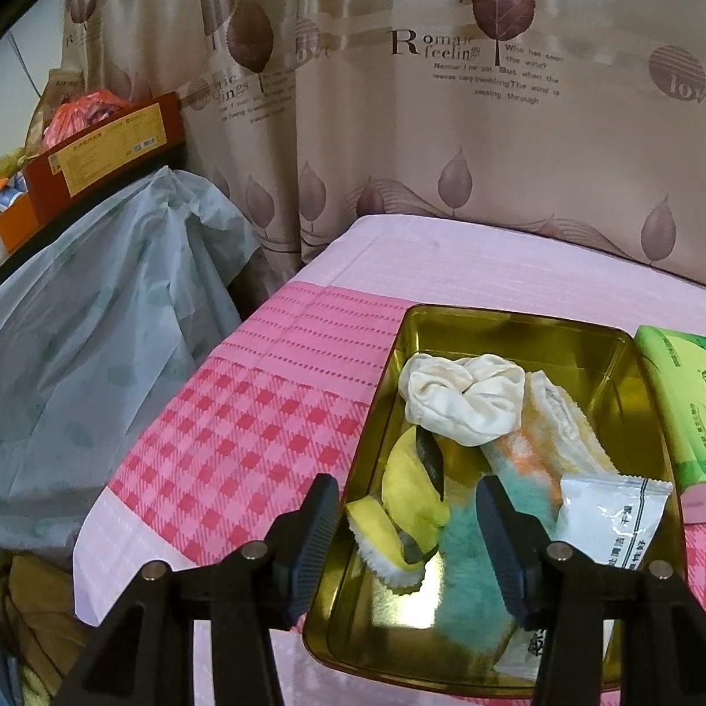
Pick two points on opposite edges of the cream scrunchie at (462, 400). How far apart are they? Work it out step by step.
Physical size ~ 6.8 cm
Edges: (404, 400), (523, 400)
Size in the image = 523 - 404 = 119 px
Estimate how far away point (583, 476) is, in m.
0.15
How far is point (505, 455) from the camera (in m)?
0.20
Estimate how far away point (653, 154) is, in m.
0.28
